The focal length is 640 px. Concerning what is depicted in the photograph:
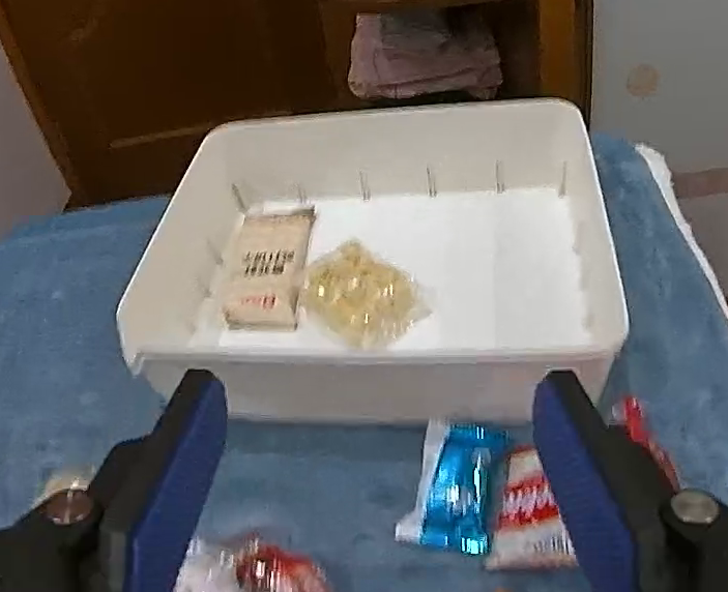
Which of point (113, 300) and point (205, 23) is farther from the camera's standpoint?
point (205, 23)

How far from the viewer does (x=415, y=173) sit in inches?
20.89

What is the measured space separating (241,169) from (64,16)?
1.17 m

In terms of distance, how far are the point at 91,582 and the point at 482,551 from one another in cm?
29.6

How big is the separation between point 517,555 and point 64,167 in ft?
5.66

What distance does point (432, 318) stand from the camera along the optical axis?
45.9 centimetres

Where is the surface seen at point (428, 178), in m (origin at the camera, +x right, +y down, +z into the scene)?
(0.055, -0.100, 0.532)

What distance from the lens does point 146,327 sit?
1.378ft

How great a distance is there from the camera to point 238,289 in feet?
1.62

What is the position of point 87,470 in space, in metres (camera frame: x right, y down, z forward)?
(-0.197, 0.129, 0.413)

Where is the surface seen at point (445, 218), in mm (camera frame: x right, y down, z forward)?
(68, -64, 524)

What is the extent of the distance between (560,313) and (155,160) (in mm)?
1480

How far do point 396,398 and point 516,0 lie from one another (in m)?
0.72

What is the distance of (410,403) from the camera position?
372mm

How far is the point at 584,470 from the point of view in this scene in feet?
0.27

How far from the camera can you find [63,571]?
6.9 cm

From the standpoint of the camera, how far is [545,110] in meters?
0.47

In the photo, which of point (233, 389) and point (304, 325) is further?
point (304, 325)

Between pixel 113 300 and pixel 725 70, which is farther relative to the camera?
pixel 725 70

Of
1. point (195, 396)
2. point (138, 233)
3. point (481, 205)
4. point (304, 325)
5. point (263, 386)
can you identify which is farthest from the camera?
point (138, 233)

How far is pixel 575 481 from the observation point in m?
0.09

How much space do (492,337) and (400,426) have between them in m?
0.09

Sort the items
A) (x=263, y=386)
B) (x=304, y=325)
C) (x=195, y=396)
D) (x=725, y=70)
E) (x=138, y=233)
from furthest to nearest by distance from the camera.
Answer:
(x=725, y=70) > (x=138, y=233) > (x=304, y=325) > (x=263, y=386) > (x=195, y=396)
